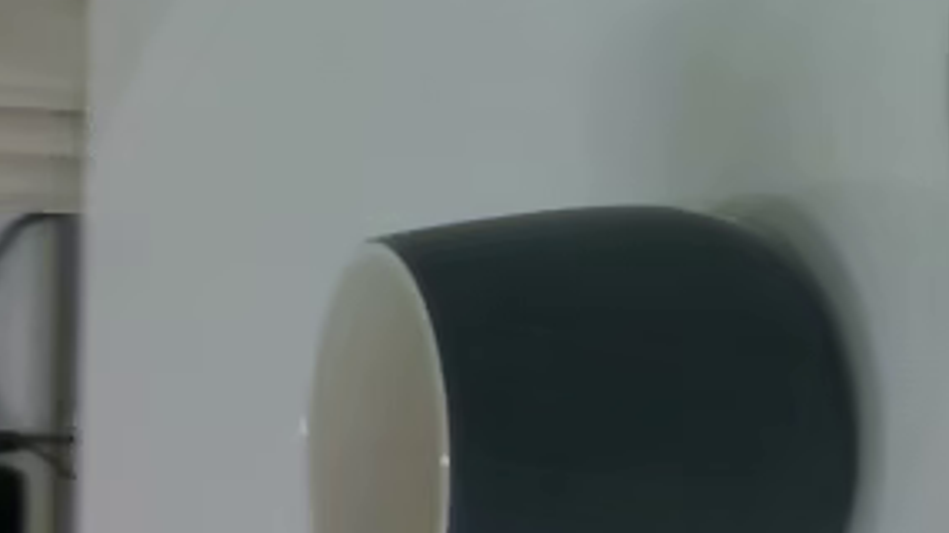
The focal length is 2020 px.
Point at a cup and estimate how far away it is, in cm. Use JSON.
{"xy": [584, 444], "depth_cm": 36.3}
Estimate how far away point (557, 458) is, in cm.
36.0
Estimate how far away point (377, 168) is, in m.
0.626
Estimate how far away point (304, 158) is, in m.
0.685
